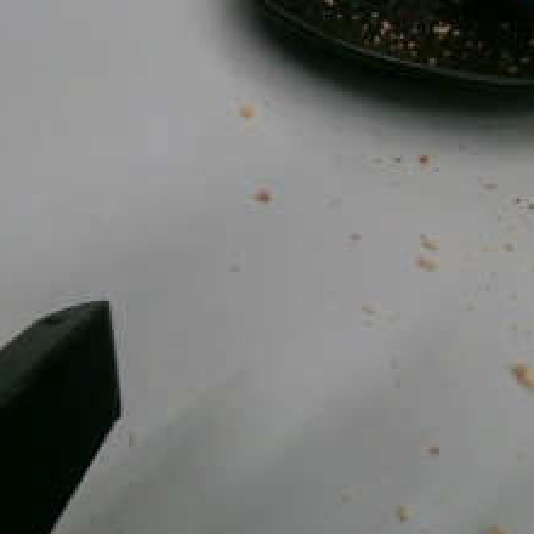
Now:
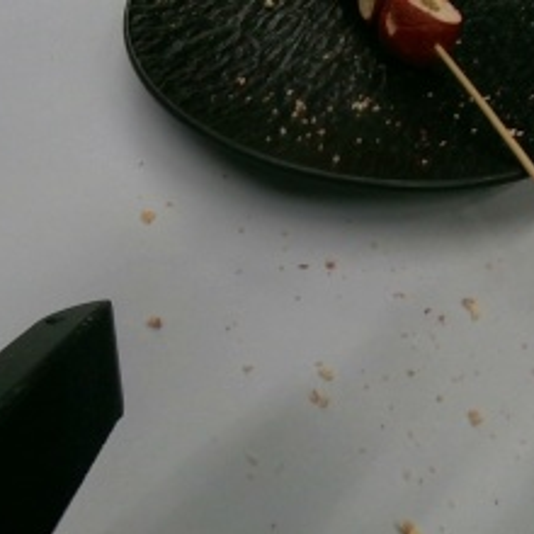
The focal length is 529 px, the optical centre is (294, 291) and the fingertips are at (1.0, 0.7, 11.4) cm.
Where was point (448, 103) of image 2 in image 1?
[523, 34]
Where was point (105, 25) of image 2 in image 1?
out of view
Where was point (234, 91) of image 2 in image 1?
[325, 8]
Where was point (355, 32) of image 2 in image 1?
out of view
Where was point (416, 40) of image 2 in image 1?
out of view
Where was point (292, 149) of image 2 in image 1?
[389, 51]
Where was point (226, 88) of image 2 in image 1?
[319, 6]
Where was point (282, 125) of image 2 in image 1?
[375, 36]
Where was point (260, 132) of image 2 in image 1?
[355, 38]
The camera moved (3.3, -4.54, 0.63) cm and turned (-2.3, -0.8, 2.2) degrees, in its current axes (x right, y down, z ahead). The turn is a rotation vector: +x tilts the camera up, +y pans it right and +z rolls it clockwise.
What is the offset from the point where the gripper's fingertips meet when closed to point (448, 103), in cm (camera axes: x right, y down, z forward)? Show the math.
In image 1: (523, 34)
Lens distortion: small
Without the rotation = (523, 34) rotated by (2.3, 0.8, -2.2) degrees = (526, -4)
Shift in y = -4 − 103 = -107 px
Pixels from centre = -4 − 291 = -295 px
Depth = (focal length × move down − pixels from centre × move ahead) ÷ shift = (529 × (-4.54) − (-295) × 0.63) ÷ (-107) = (-2401.66 − (-185.85)) ÷ (-107) = -2215.81 ÷ (-107) = 20.7 cm
Right of the camera = (x − centre x) × depth ÷ focal length = (448 − 294) × 20.7 ÷ 529 = 6.0 cm
Down from the camera = (y − centre y) × depth ÷ focal length = (103 − 291) × 20.7 ÷ 529 = -7.4 cm
From the fingertips = (right, down, depth) − fingertips = (6.0, -7.4, 20.7) − (1.0, 0.7, 11.4) = (5.0, -8.1, 9.3) cm
Between the fingers? no
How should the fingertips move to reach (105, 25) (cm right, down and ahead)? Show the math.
In image 1: out of view, so can't triangulate
Depth by eye ≈ 24.4 cm
Right of the camera ≈ -8.8 cm
Down from the camera ≈ -12.4 cm
From the fingertips = (right, down, depth) − fingertips = (-8.8, -12.4, 24.4) − (1.0, 0.7, 11.4) = (-9.8, -13.1, 13.0) cm
Between the fingers? no
